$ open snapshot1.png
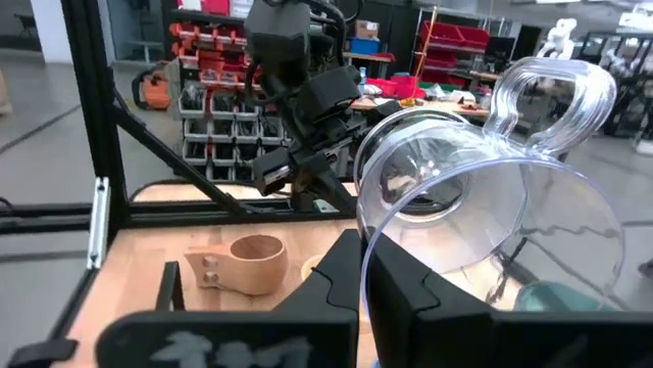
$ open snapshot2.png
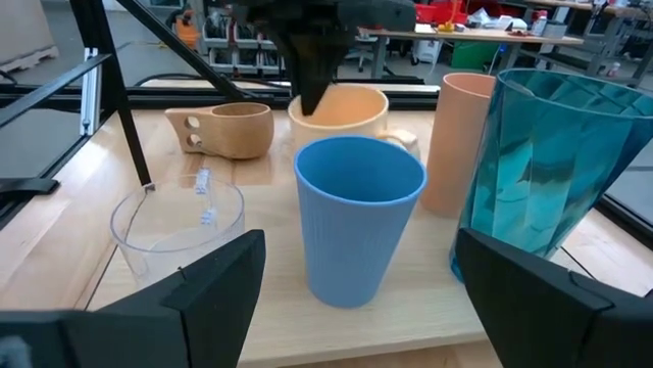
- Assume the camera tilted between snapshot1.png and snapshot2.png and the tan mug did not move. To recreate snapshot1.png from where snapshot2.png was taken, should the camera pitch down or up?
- Up.
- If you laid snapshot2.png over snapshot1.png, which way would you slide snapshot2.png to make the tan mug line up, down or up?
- Down.
